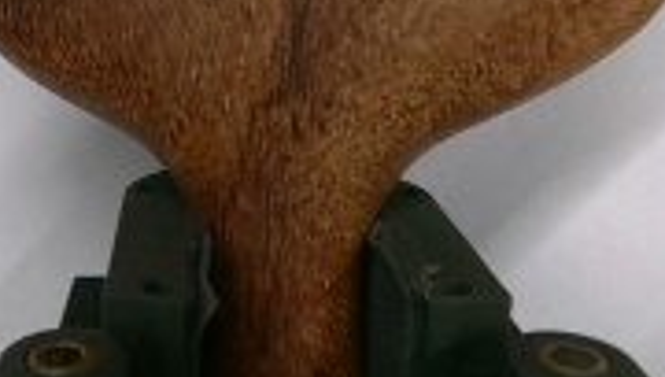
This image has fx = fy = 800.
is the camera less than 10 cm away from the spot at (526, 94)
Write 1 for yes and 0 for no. 1
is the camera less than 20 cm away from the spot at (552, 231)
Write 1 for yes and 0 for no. 1
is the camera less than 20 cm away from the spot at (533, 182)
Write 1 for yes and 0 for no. 1
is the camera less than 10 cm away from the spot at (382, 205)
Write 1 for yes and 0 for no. 1
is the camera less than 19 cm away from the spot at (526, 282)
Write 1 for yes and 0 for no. 1
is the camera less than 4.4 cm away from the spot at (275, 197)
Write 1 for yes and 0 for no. 0
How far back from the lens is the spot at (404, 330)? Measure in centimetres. 7.4 cm
